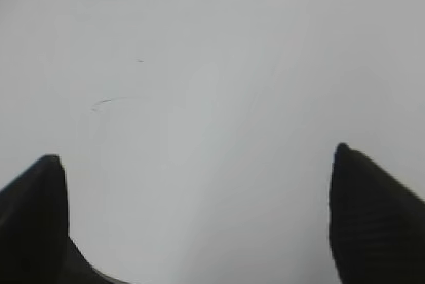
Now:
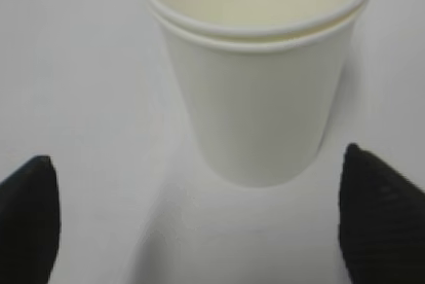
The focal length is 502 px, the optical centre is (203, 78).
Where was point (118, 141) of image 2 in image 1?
out of view
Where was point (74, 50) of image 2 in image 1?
out of view
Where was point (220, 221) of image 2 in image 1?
out of view
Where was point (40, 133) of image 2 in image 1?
out of view
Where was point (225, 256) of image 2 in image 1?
out of view
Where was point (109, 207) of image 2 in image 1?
out of view
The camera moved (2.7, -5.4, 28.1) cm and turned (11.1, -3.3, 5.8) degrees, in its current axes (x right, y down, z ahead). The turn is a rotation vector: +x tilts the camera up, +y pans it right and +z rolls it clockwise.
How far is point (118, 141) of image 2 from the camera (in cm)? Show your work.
In image 1: out of view, so can't triangulate
Depth ~ 23.0 cm
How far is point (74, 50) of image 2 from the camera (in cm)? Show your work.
In image 1: out of view, so can't triangulate
Depth ~ 27.8 cm
